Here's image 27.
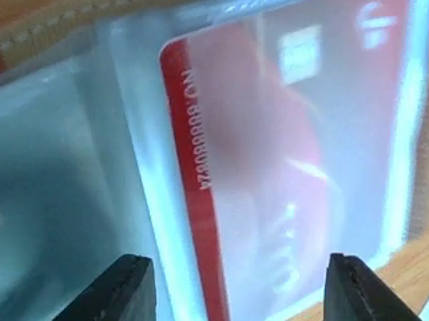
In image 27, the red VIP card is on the right.
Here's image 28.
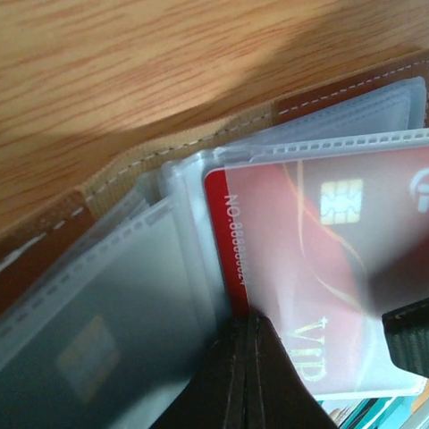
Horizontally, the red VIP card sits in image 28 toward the right.
